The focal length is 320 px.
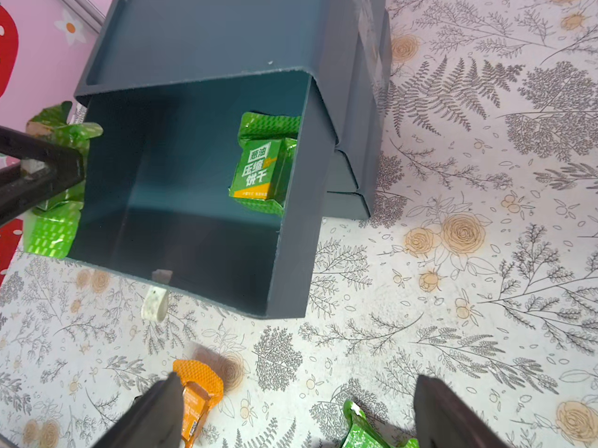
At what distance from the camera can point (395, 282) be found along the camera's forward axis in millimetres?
330

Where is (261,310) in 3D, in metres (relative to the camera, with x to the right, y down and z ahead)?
(-0.017, 0.037, 0.146)

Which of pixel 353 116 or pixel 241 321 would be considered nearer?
pixel 353 116

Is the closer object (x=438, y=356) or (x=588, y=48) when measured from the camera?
(x=438, y=356)

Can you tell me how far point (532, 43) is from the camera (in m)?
0.351

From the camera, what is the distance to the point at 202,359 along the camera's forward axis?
38.2cm

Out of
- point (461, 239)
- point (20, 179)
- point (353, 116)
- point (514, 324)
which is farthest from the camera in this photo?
point (461, 239)

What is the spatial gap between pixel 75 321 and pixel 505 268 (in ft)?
1.862

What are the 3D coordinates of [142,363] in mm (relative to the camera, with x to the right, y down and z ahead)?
(-205, 169, 410)

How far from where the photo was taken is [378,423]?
0.300 m

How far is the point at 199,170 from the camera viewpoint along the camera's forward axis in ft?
0.845

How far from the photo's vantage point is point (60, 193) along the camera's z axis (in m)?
0.154

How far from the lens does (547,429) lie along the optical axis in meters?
0.258

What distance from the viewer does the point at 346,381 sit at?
12.59 inches

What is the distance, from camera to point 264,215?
0.231 m

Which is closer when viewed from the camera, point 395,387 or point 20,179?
point 20,179

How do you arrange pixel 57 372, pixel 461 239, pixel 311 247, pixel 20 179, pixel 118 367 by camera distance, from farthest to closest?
pixel 57 372
pixel 118 367
pixel 461 239
pixel 311 247
pixel 20 179

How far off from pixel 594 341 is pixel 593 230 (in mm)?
89

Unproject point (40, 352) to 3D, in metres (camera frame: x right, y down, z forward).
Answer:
(-0.396, 0.184, 0.479)

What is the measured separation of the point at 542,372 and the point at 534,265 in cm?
8.5

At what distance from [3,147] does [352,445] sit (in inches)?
12.48

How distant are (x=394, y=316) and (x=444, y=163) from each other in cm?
16.4

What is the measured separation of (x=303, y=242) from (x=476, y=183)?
24.3 cm
